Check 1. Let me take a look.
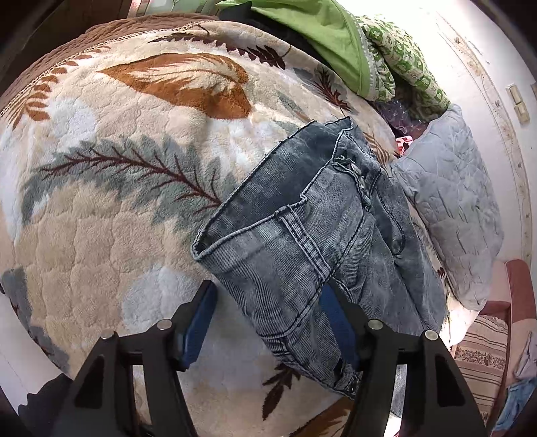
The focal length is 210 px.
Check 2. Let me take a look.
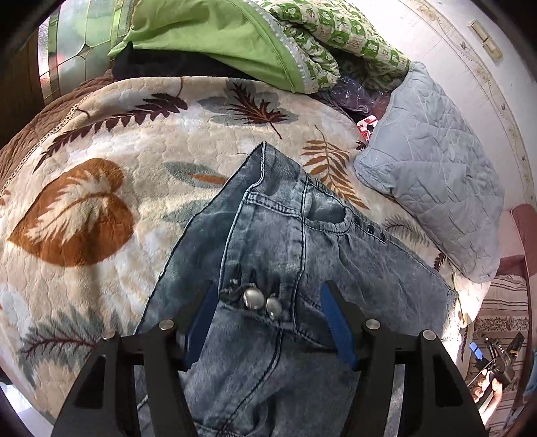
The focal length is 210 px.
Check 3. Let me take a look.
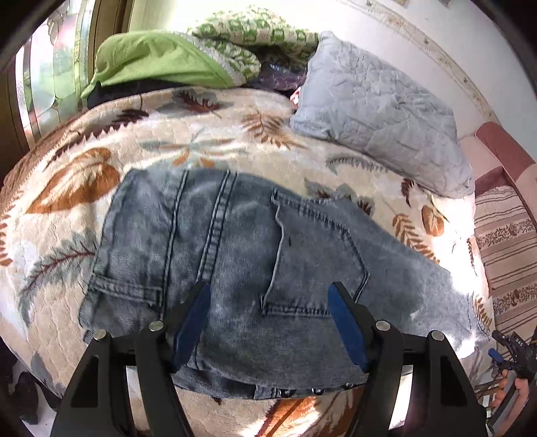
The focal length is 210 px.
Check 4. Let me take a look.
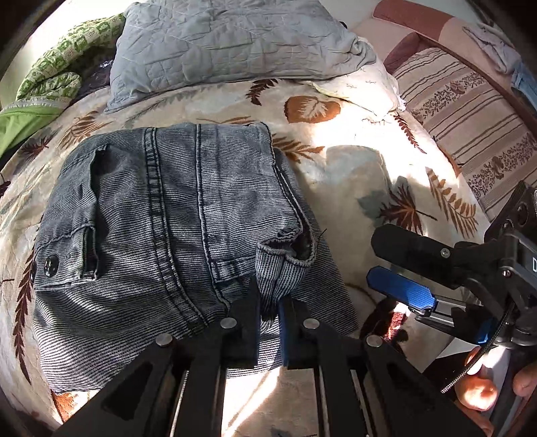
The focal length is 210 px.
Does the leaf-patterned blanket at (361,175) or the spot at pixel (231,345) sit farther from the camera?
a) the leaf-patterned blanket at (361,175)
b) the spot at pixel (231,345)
a
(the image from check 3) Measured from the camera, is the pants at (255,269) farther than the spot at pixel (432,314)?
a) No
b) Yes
a
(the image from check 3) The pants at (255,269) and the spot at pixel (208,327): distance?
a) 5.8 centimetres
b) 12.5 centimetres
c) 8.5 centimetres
a
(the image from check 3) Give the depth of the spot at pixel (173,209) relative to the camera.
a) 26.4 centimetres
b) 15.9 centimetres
b
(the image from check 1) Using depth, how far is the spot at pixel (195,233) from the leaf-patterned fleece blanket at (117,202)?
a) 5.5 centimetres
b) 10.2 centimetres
a
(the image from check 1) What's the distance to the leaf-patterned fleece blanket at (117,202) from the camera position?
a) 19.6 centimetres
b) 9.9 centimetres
b
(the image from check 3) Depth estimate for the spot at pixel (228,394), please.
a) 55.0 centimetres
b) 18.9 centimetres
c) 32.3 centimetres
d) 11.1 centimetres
d
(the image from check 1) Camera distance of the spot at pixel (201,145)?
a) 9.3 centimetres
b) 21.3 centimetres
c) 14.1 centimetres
c
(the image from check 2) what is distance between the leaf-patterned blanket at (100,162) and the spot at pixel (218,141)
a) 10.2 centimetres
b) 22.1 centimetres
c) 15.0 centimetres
c
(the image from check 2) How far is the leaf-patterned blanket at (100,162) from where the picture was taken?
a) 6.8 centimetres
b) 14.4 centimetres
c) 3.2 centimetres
b
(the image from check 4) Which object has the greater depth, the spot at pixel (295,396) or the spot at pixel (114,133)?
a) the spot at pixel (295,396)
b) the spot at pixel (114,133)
b
